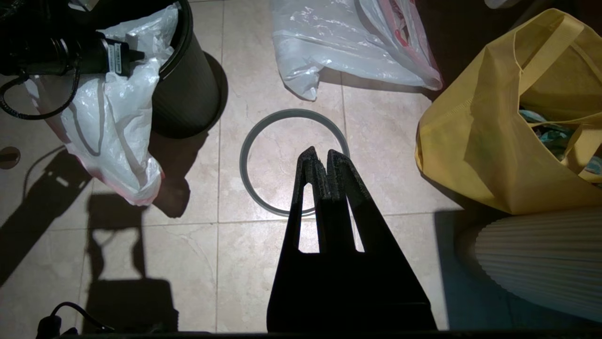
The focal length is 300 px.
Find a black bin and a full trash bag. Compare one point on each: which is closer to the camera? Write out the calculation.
Black bin: at (188, 89), depth ~ 56.0 cm
Full trash bag: at (329, 47), depth ~ 69.0 cm
Compare the depths: 56.0 < 69.0
Closer: black bin
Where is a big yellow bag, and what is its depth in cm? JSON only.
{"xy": [479, 127], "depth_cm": 51.1}
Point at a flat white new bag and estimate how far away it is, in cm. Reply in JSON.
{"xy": [122, 122], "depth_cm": 44.6}
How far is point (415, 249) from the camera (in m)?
0.636
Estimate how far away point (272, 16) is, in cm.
72.7
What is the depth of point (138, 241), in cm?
66.4
